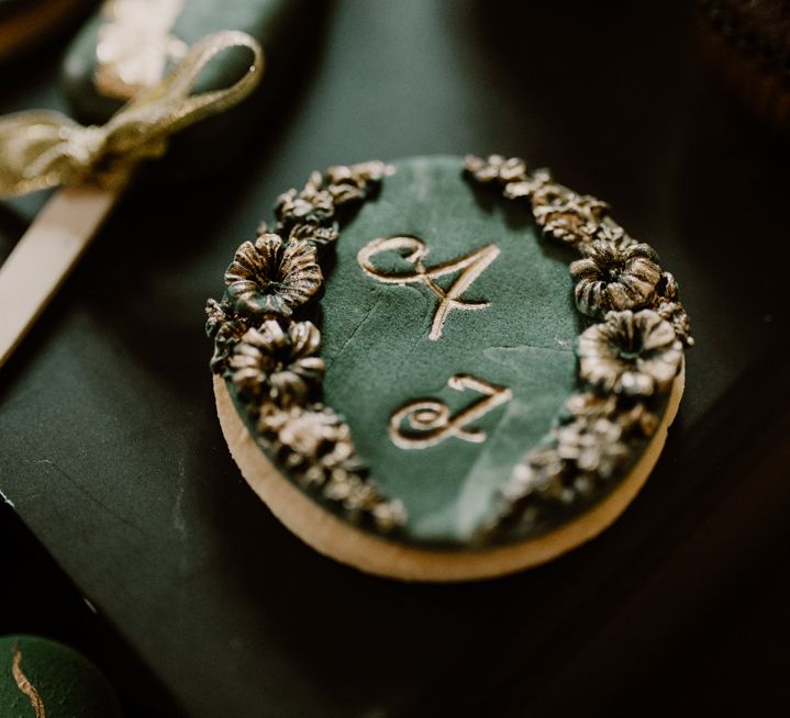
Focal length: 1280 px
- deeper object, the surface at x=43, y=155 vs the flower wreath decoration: the surface at x=43, y=155
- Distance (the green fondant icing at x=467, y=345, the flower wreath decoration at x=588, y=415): 0.023 m
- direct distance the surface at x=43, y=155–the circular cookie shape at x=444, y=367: 0.089 m
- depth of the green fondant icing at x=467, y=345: 0.192 m
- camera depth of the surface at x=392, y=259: 0.202 m
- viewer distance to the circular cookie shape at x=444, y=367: 0.190 m
